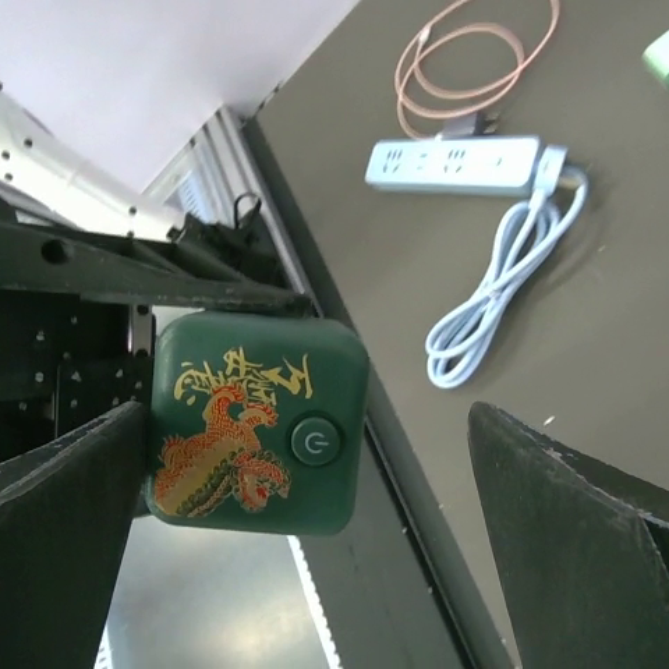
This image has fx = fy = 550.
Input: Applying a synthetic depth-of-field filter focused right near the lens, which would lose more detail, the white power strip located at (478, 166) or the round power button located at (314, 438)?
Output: The white power strip.
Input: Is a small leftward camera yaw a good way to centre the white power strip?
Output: No.
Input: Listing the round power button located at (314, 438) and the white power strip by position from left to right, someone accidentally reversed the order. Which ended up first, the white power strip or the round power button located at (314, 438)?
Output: The white power strip.
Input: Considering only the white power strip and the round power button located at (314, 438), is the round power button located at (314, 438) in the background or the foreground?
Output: The foreground.
